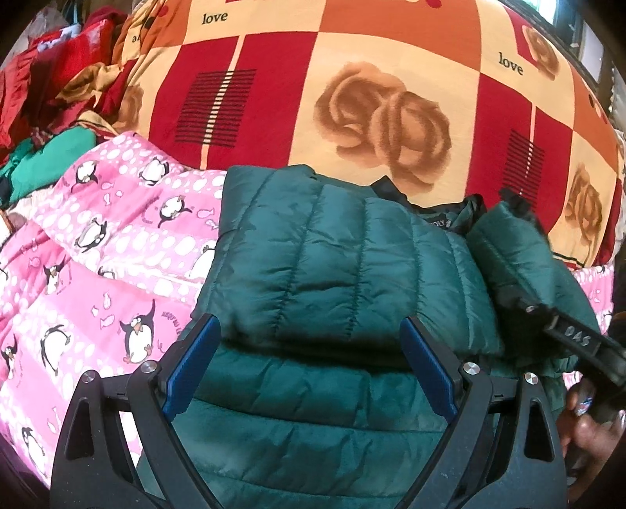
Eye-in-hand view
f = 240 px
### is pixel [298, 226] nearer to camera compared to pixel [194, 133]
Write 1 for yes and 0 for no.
1

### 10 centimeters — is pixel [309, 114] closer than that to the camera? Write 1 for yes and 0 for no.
0

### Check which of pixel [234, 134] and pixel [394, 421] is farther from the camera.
Pixel [234, 134], it's more distant.

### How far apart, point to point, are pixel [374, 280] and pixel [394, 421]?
10.3 centimeters

